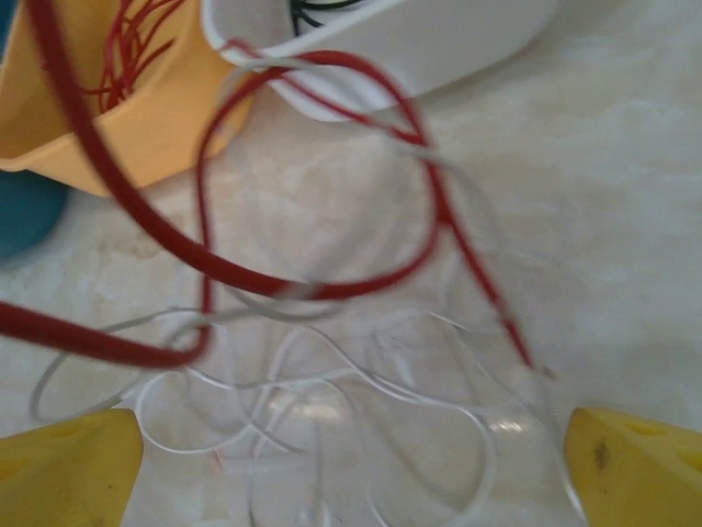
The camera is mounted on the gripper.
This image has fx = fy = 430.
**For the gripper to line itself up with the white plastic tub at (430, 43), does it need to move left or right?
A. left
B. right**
B.

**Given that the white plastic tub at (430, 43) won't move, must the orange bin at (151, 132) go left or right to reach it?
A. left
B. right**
B.

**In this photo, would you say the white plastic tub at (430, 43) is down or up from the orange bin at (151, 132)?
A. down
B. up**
B.

